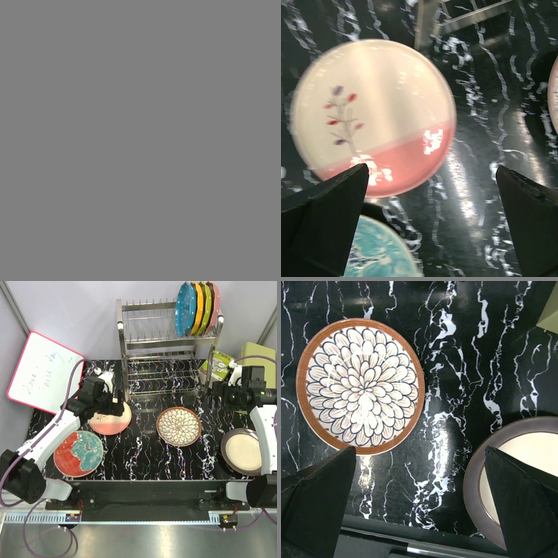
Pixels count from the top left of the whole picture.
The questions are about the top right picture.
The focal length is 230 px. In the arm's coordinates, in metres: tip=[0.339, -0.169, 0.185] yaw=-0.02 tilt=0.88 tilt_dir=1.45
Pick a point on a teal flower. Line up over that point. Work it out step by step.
Teal flower: pixel (379, 254)
Spot straight below the gripper: (419, 155)
Gap right in the picture: about -0.052 m
Gap up in the picture: about -0.134 m
Picture right, in the arm's axes = (cos(yaw), sin(yaw)) = (cos(-0.02), sin(-0.02)) = (1.000, -0.020)
Picture up, in the arm's axes = (-sin(yaw), cos(yaw)) = (0.020, 1.000)
Move = gap right * picture right + gap up * picture up = -0.052 * (1.000, -0.020) + (-0.134) * (0.020, 1.000) = (-0.055, -0.133) m
Goal = tip + move = (0.339, -0.169) + (-0.055, -0.133) = (0.284, -0.302) m
Distance to move = sqrt((-0.055)^2 + (-0.133)^2) = 0.144 m
Lined up already (within 0.02 m)? 0.144 >= 0.02, so no
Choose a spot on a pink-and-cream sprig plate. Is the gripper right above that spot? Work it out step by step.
Pink-and-cream sprig plate: pixel (371, 115)
Spot straight below the gripper: (419, 155)
Gap right in the picture: about -0.066 m
Gap up in the picture: about 0.054 m
Picture right, in the arm's axes = (cos(yaw), sin(yaw)) = (cos(-0.02), sin(-0.02)) = (1.000, -0.020)
Picture up, in the arm's axes = (-sin(yaw), cos(yaw)) = (0.020, 1.000)
Move = gap right * picture right + gap up * picture up = -0.066 * (1.000, -0.020) + 0.054 * (0.020, 1.000) = (-0.065, 0.055) m
Goal = tip + move = (0.339, -0.169) + (-0.065, 0.055) = (0.274, -0.114) m
Distance to move = sqrt((-0.065)^2 + 0.055^2) = 0.085 m
Lined up (within 0.02 m)? 0.085 >= 0.02, so no
